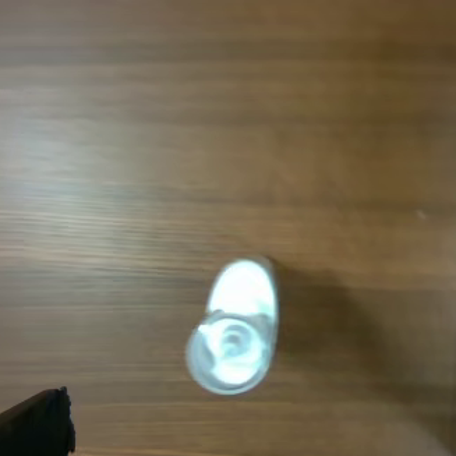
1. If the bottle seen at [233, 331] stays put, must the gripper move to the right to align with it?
No
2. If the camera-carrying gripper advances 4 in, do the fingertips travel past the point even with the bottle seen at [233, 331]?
Yes
